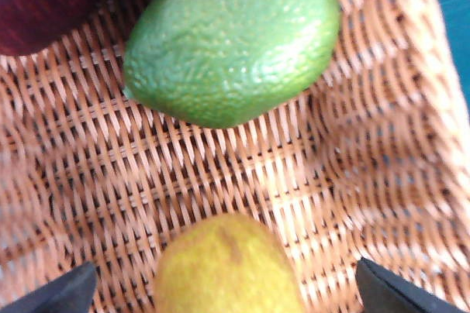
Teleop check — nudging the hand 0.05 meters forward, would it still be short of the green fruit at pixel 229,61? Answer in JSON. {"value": false}
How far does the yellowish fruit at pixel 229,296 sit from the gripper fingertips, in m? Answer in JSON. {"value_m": 0.011}
